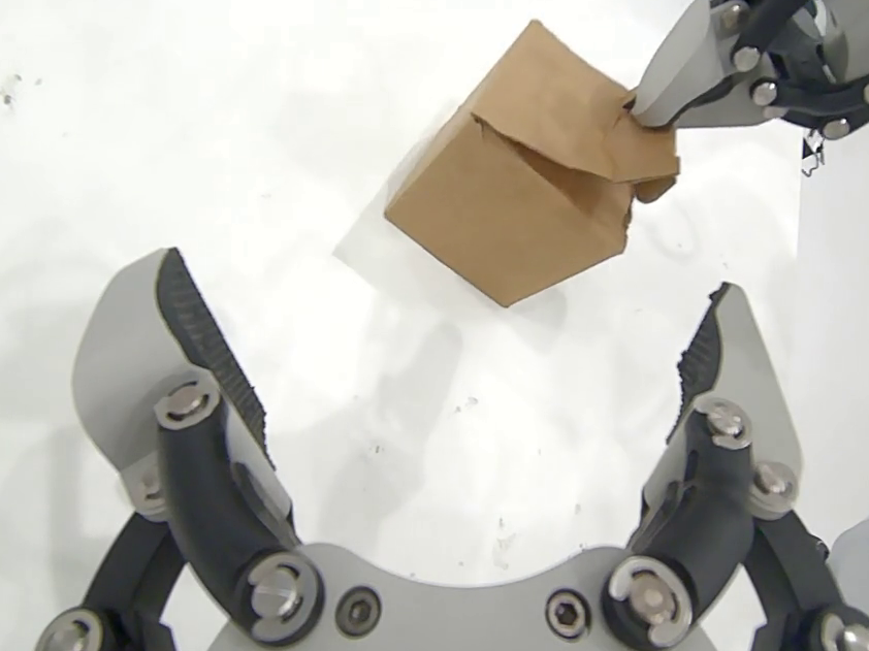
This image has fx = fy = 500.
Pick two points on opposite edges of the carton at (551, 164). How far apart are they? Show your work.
Actual size ~ 11.2 cm
Edge pixels: (457, 273), (620, 86)
Size in pixels = sqrt((620 - 457)**2 + (273 - 86)**2) = 248 px
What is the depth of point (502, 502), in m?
0.220
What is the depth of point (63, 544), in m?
0.142
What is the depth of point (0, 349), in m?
0.149
